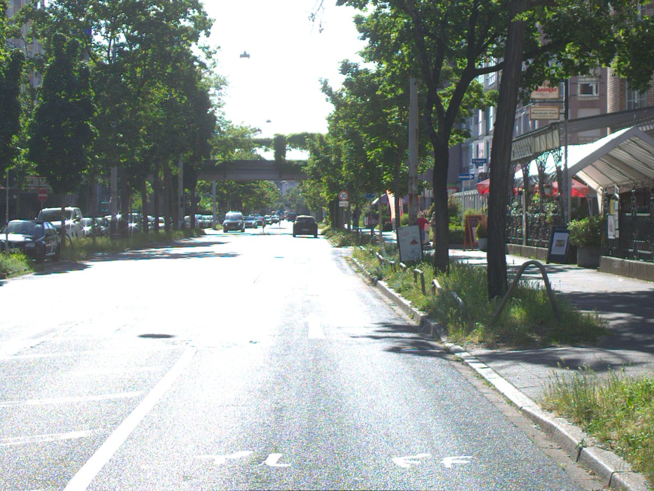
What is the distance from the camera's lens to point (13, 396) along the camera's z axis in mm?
11916

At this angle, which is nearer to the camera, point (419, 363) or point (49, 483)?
point (49, 483)

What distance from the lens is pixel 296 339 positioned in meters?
18.1

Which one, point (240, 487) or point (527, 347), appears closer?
point (240, 487)

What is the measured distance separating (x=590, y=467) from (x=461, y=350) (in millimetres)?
8119

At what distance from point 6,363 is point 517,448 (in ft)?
22.5

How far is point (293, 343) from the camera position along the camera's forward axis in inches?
692

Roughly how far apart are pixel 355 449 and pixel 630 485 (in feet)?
7.01

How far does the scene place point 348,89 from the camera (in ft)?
139

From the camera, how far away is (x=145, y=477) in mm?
8468

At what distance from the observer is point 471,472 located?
8.59 meters

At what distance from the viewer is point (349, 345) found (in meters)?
17.4

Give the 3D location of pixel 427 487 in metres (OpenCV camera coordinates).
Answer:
(0.59, 1.40, 8.18)

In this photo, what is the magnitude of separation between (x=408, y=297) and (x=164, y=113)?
49.7 m

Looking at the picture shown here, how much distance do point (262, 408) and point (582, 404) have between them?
2.65m

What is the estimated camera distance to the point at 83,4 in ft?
224

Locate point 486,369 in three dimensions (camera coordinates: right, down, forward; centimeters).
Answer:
(165, 127, 1448)

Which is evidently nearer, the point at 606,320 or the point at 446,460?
the point at 446,460

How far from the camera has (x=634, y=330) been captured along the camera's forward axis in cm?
1752

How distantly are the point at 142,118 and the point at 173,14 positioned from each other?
242 inches

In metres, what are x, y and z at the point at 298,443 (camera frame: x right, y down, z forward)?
(-0.20, 1.36, 9.69)

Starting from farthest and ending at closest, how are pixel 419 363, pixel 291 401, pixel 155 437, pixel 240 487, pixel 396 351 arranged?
pixel 396 351 → pixel 419 363 → pixel 291 401 → pixel 155 437 → pixel 240 487

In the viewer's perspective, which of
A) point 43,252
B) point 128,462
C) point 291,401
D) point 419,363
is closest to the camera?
point 128,462
